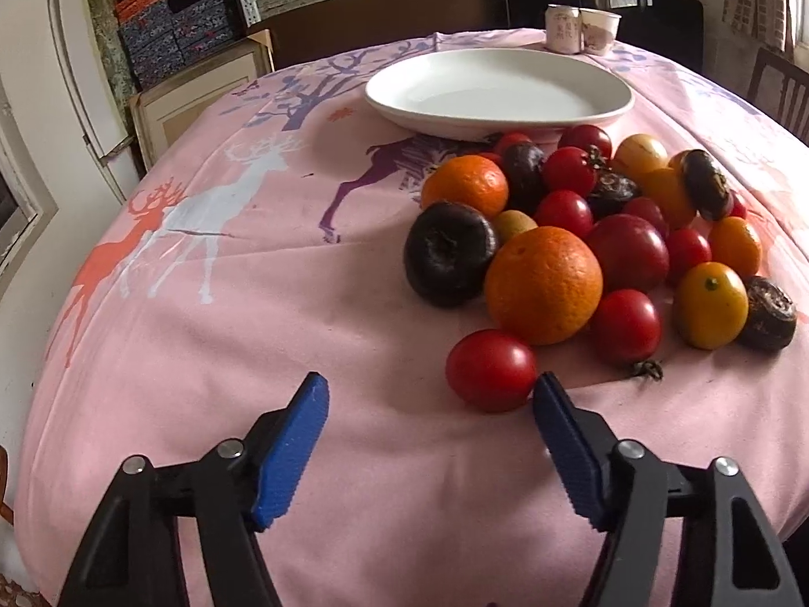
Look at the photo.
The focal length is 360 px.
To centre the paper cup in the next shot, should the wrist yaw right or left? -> Right.
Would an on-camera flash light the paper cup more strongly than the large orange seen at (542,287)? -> No.
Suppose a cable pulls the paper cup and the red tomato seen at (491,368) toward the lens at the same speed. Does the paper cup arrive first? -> No.
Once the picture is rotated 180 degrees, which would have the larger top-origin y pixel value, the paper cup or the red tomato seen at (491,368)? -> The paper cup.
